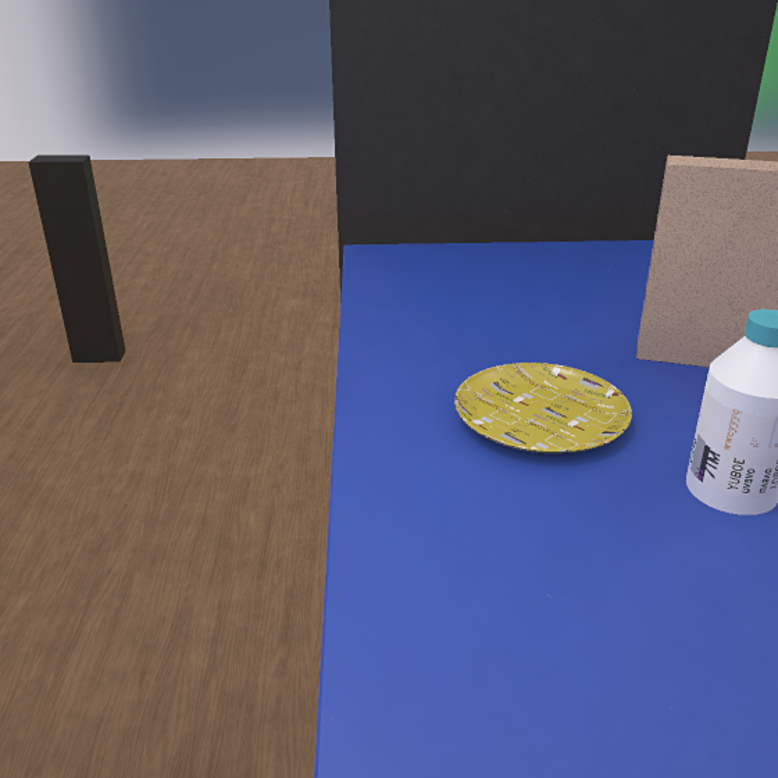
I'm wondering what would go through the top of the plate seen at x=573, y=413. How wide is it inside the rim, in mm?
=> 139
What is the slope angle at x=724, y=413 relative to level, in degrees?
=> 90
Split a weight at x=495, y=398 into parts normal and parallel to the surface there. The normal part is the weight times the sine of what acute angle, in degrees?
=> 89
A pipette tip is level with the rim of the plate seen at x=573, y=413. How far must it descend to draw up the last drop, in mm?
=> 11
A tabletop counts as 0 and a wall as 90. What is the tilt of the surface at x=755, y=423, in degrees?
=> 90
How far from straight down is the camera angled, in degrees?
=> 60
